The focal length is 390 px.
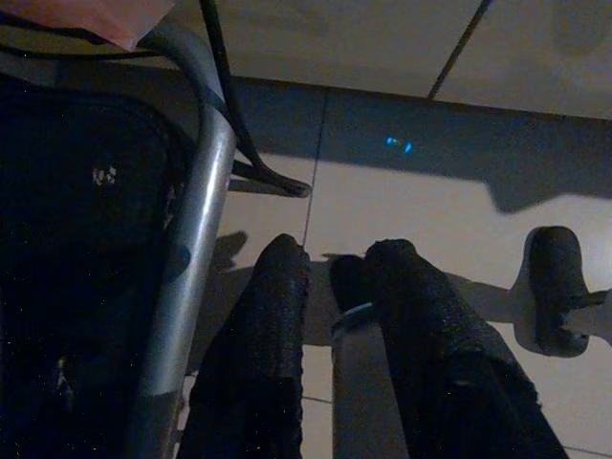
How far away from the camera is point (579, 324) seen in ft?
1.675

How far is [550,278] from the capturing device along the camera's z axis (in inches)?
22.46

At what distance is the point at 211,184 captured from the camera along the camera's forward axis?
0.243m

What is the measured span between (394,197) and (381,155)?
0.238 feet

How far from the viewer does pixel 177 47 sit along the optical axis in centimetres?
24.1

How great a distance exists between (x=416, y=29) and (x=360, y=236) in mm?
326

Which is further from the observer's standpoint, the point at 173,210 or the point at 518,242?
the point at 518,242

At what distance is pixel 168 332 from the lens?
0.750ft

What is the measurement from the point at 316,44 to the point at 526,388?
44.5cm

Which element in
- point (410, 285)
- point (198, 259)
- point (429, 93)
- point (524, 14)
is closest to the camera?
point (410, 285)

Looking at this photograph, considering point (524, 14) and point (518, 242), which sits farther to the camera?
point (518, 242)

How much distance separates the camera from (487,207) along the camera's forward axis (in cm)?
62.0

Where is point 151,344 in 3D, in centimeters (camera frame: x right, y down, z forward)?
(-9.2, 6.8, 22.7)

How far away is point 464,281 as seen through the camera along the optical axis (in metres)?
0.619

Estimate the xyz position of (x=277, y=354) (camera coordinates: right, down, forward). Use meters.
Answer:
(-0.005, 0.020, 0.064)

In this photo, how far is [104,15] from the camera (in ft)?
0.685

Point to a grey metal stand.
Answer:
(191, 250)

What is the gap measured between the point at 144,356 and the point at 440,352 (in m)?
0.210
